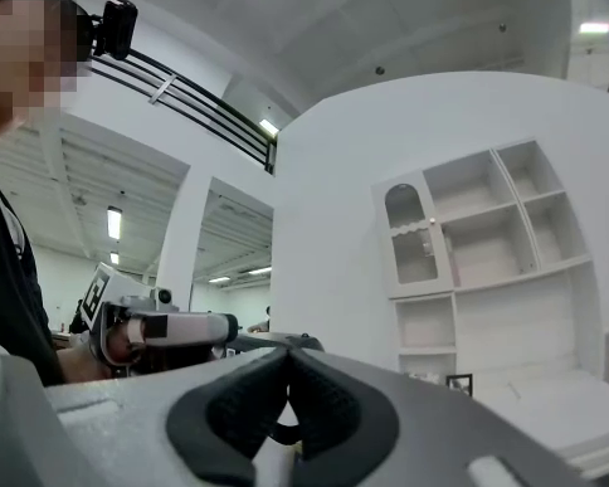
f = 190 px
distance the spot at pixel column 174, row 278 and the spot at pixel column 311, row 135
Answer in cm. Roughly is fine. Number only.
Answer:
207
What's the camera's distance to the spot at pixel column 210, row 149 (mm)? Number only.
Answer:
1601
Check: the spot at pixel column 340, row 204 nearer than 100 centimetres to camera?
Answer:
no
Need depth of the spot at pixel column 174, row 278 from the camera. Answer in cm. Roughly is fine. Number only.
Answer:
111
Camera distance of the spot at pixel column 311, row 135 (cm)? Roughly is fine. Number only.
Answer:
211
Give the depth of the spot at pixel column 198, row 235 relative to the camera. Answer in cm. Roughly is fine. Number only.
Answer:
133
